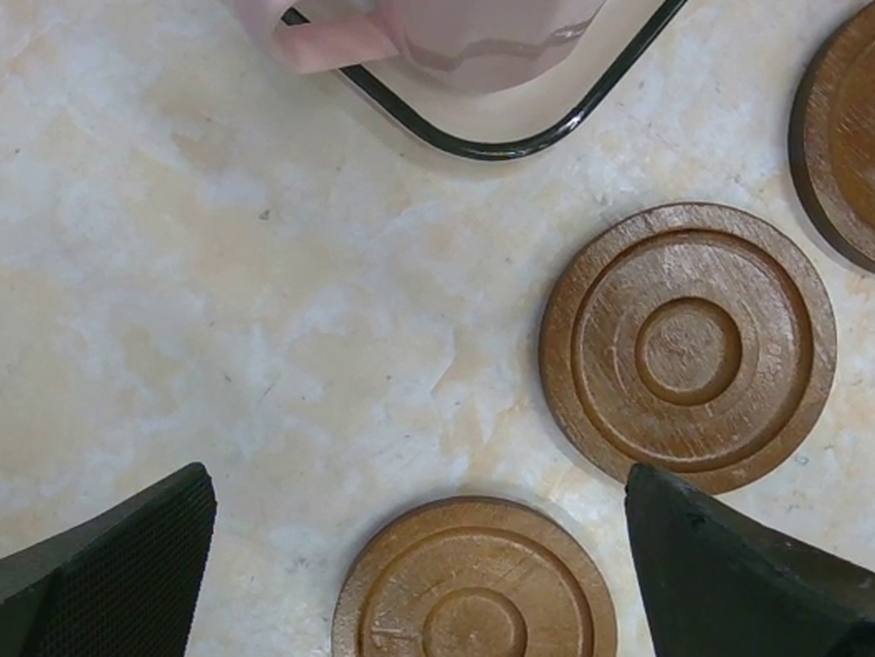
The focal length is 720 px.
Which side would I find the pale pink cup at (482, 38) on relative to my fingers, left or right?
My answer: right.
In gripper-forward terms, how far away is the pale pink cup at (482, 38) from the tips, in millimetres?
Close to 124 mm.
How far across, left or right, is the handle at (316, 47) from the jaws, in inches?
Estimate: 1.2 in left.
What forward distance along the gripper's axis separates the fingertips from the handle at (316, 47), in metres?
The handle at (316, 47) is 0.132 m ahead.
